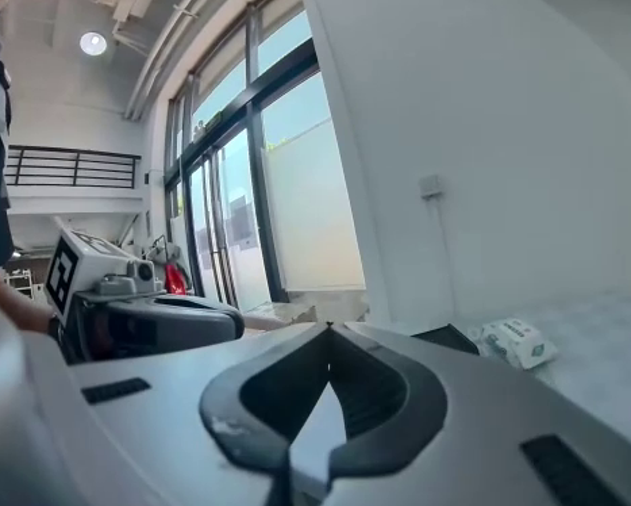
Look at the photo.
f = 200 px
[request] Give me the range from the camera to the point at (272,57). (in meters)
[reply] Depth: 1.554 m.
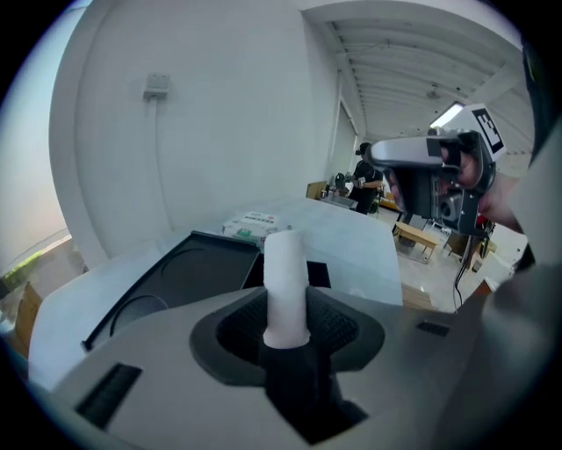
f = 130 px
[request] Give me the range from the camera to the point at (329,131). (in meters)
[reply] Depth: 1.538 m.
